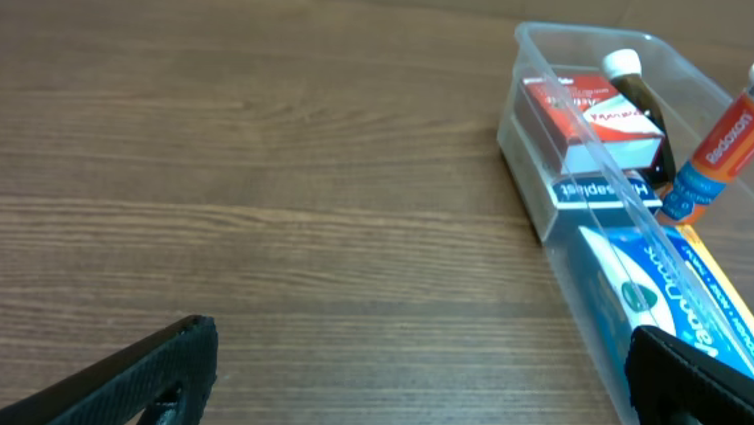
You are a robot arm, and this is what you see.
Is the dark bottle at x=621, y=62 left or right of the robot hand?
I'd say right.
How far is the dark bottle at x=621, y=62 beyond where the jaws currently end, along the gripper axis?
The dark bottle at x=621, y=62: 280 millimetres.
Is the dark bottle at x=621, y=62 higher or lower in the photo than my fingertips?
In the photo, the dark bottle at x=621, y=62 appears higher than the fingertips.
